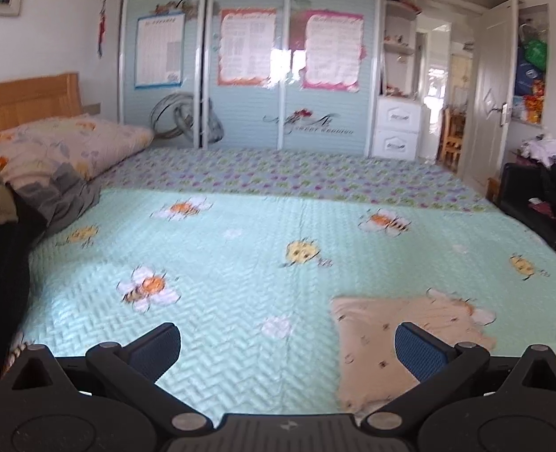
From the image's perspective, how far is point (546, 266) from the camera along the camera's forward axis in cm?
67.3

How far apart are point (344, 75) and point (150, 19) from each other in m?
1.65

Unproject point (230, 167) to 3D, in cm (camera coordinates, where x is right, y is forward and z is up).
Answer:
(-20.3, 141.4, 25.2)

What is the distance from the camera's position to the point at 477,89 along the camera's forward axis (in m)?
2.70

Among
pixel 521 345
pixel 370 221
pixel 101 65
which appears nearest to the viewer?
pixel 521 345

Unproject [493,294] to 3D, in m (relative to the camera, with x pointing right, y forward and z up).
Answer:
(0.451, 0.582, -0.138)

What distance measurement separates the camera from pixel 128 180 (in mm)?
1245

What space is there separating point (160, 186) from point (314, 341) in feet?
2.99

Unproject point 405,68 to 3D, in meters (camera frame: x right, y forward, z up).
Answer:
(1.166, 2.695, 1.484)

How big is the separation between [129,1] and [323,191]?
8.116 ft

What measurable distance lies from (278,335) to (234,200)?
601mm

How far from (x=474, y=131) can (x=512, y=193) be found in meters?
1.59

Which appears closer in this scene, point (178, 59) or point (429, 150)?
point (178, 59)

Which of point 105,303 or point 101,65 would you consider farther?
point 101,65

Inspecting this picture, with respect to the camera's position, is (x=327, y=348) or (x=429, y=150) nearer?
(x=327, y=348)

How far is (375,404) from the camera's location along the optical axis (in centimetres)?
36.4

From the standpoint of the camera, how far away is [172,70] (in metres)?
2.40

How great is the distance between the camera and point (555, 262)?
2.276 ft

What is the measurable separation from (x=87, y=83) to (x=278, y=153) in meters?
1.59

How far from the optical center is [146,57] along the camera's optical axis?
234.5 centimetres

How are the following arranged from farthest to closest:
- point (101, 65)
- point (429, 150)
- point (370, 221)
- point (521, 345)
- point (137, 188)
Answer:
point (429, 150)
point (101, 65)
point (137, 188)
point (370, 221)
point (521, 345)

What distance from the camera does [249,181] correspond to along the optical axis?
1245mm

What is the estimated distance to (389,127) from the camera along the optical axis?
2463mm
